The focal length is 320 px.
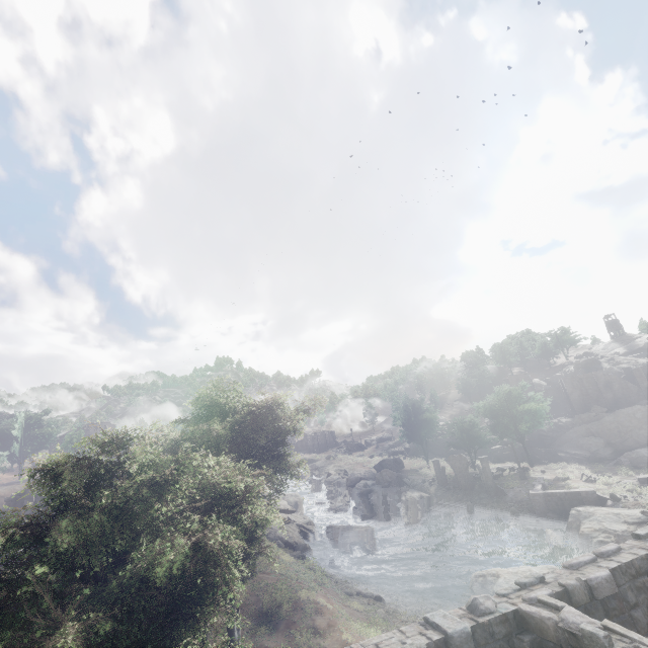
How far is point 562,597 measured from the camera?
6527 mm

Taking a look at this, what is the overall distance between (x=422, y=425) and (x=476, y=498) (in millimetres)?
23627

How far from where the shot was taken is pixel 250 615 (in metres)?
16.5

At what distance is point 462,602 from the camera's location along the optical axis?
23.6m

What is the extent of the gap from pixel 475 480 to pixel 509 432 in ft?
39.1

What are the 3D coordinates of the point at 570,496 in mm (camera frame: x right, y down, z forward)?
(26062, 18249, 34250)

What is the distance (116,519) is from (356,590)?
77.7 feet

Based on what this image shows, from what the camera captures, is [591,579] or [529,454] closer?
[591,579]

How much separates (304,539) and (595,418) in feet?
172

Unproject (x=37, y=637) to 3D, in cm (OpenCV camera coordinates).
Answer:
(-538, 590, 610)

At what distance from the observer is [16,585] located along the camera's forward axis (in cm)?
826

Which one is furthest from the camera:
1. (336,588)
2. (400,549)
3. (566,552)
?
(400,549)

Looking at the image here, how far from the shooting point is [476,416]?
56.6 m

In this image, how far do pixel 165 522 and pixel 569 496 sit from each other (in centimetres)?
4112

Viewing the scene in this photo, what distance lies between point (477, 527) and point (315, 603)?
2816 cm

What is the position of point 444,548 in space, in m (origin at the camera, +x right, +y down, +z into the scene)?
(13.34, 24.72, 35.72)

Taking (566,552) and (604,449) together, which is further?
(604,449)

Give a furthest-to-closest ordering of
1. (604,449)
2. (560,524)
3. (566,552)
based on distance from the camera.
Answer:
(604,449), (560,524), (566,552)

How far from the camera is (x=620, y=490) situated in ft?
113

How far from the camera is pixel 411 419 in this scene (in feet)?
219

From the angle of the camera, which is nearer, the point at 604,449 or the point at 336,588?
the point at 336,588

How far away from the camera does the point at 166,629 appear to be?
8.61m

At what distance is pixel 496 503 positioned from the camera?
39938 mm
